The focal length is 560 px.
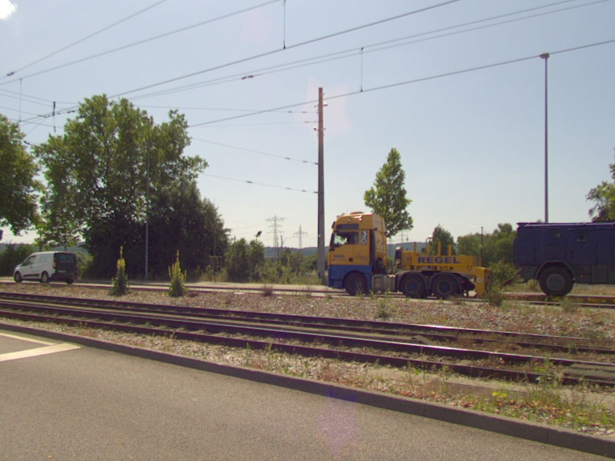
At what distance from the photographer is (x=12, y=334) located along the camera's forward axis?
9.16 meters

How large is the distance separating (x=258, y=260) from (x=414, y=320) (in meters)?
24.4

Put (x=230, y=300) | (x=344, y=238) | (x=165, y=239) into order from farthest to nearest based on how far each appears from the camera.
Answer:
(x=165, y=239)
(x=344, y=238)
(x=230, y=300)

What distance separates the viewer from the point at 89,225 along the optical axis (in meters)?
44.9

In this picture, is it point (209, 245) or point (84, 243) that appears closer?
point (209, 245)

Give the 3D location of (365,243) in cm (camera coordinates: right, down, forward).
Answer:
(261, 57, 2601)

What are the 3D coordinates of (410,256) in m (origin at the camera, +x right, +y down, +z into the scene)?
(4.61, 1.17, 25.53)

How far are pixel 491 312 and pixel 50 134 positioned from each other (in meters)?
37.8

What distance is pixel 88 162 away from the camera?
41156 millimetres

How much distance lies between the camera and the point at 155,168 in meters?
43.4

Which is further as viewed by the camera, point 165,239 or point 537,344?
point 165,239

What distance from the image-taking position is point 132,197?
49.1m

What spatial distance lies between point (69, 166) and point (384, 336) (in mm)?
39319

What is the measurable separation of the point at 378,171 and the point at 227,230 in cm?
1579

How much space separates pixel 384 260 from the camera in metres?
25.2

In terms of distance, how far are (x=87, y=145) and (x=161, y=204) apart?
7.93 metres

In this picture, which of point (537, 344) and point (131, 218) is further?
point (131, 218)

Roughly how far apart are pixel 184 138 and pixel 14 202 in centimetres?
2042

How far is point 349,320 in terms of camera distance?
541 inches

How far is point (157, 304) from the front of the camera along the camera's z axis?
1886 cm

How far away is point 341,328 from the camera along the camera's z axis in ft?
39.5

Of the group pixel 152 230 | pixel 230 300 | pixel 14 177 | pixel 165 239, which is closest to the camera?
pixel 230 300

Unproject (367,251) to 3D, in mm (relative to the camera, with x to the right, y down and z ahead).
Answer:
(2694, 934, 25439)
